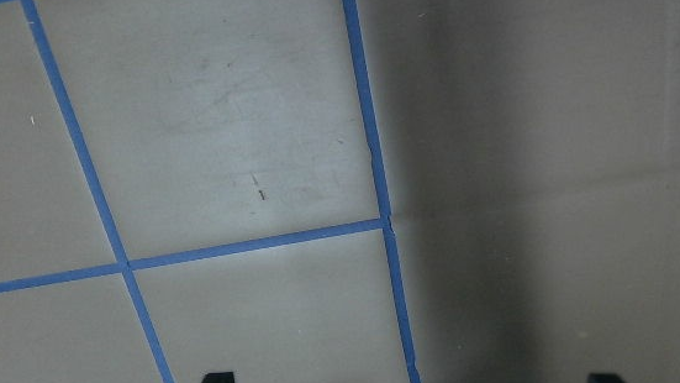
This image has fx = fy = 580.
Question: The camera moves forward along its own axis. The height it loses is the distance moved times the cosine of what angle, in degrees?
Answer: ~22 degrees

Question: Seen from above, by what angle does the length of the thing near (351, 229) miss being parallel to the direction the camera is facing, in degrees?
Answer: ~73 degrees

